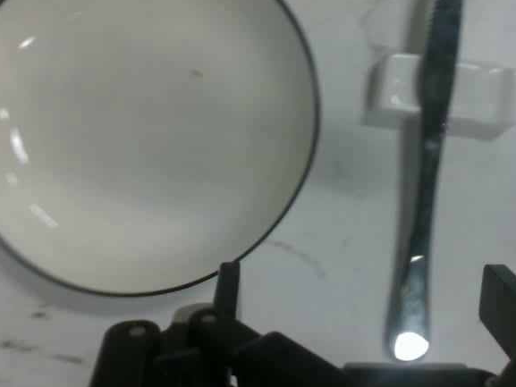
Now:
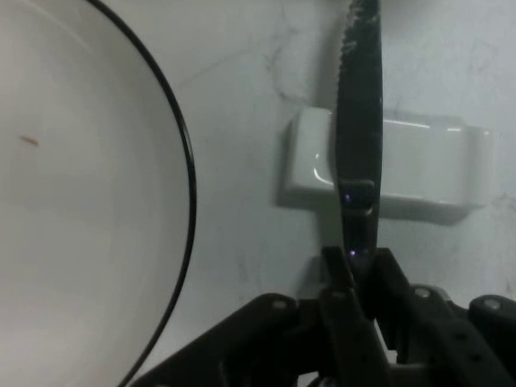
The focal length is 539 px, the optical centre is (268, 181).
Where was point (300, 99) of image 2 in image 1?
[386, 47]
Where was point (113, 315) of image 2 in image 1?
[253, 194]
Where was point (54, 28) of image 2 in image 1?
out of view
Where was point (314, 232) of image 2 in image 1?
[391, 143]
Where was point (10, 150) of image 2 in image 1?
[182, 79]
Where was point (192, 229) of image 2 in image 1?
[315, 133]
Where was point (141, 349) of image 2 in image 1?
[277, 213]
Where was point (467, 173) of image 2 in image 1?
[504, 101]
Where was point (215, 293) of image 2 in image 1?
[321, 183]
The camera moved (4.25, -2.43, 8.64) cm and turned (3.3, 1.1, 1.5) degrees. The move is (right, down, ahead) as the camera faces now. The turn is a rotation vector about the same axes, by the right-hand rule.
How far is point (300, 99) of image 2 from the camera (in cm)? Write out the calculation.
Match in image 1: (386, 47)
Lens distortion: small
Corrected for the turn = (386, 47) rotated by (-3.3, -1.1, -1.5) degrees = (371, 77)
Shift in x = 371 − 300 = 71 px
Pixels from centre = 371 − 268 = 103 px
Depth = (focal length × move right − pixels from centre × move ahead) ÷ shift = (539 × 4.25 − 103 × 8.64) ÷ 71 = (2290.75 − 889.92) ÷ 71 = 1400.83 ÷ 71 = 19.7 cm
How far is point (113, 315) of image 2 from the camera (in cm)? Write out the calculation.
Match in image 1: (253, 194)
Lens distortion: small
Corrected for the turn = (253, 194) rotated by (-3.3, -1.1, -1.5) degrees = (243, 226)
Shift in x = 243 − 113 = 130 px
Pixels from centre = 243 − 268 = -25 px
Depth = (focal length × move right − pixels from centre × move ahead) ÷ shift = (539 × 4.25 − (-25) × 8.64) ÷ 130 = (2290.75 − (-216)) ÷ 130 = 2506.75 ÷ 130 = 19.3 cm
